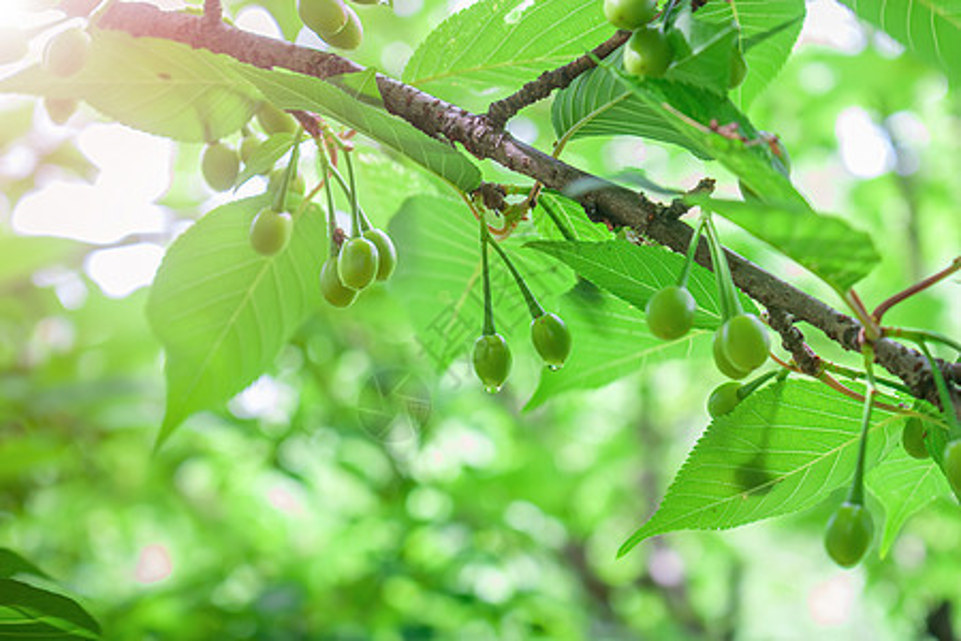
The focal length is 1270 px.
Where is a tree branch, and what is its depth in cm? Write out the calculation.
Location: (552, 82)
Edge pixels: (487, 120), (628, 35)
Span in pixels = √((628 − 487)² + (120 − 35)²) = 165 px
Real span ≈ 3.7 cm
Depth = focal length × real span / span in pixels = 1270 × 3.7 / 165 = 28.5 cm
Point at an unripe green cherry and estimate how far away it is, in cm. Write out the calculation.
Location: (848, 535)
Edge pixels: (842, 567), (857, 505)
Span in pixels = √((857 − 842)² + (567 − 505)²) = 64 px
Real span ≈ 1.2 cm
Depth = focal length × real span / span in pixels = 1270 × 1.2 / 64 = 23.8 cm
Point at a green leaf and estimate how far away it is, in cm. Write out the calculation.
Location: (769, 460)
Edge pixels: (620, 550), (883, 411)
Span in pixels = √((883 − 620)² + (550 − 411)²) = 297 px
Real span ≈ 6.5 cm
Depth = focal length × real span / span in pixels = 1270 × 6.5 / 297 = 27.8 cm
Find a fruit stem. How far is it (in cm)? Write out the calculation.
Location: (863, 430)
Edge pixels: (857, 503), (872, 347)
Span in pixels = √((872 − 857)² + (503 − 347)²) = 157 px
Real span ≈ 3.0 cm
Depth = focal length × real span / span in pixels = 1270 × 3.0 / 157 = 24.3 cm
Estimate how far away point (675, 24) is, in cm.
23.4
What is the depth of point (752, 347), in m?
0.24
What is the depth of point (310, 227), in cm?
35.9
